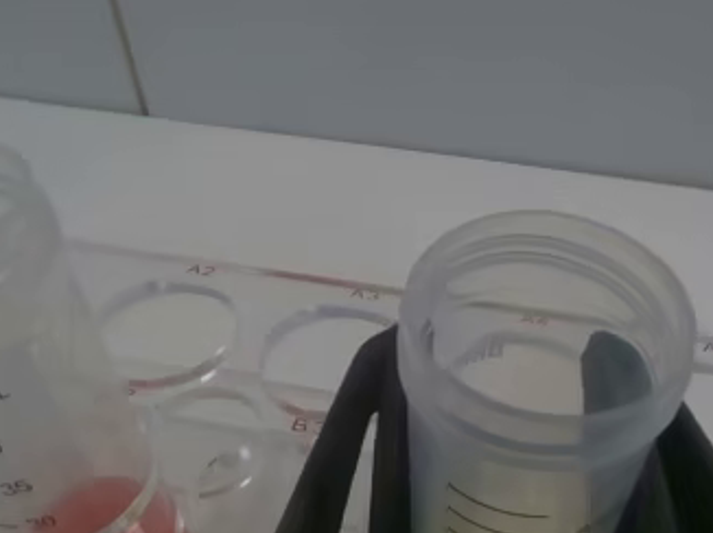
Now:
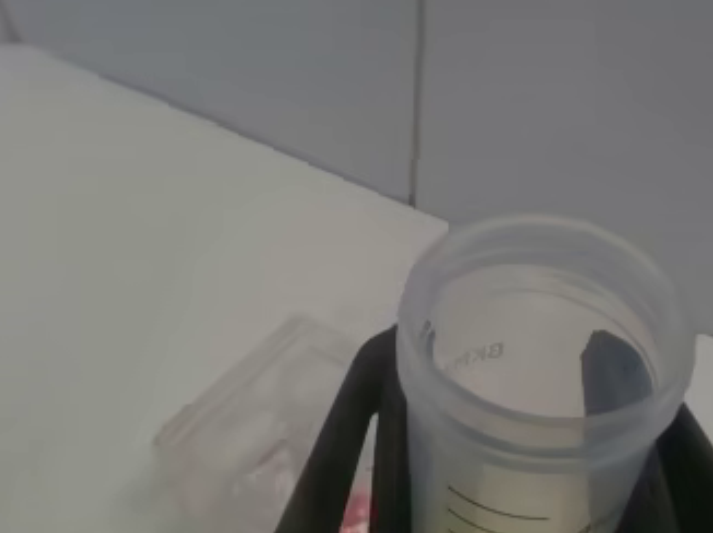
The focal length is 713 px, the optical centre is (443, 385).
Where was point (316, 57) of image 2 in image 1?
out of view
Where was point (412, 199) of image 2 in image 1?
[144, 108]
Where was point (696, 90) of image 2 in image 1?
out of view
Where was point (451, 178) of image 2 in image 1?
[182, 54]
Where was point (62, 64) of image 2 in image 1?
out of view
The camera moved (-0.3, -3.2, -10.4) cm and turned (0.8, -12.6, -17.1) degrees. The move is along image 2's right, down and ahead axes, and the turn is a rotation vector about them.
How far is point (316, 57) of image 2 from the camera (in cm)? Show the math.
Match in image 1: out of view, so can't triangulate
Estimated depth ≈ 42.7 cm
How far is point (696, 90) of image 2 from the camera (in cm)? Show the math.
Match in image 1: out of view, so can't triangulate
Estimated depth ≈ 32.1 cm
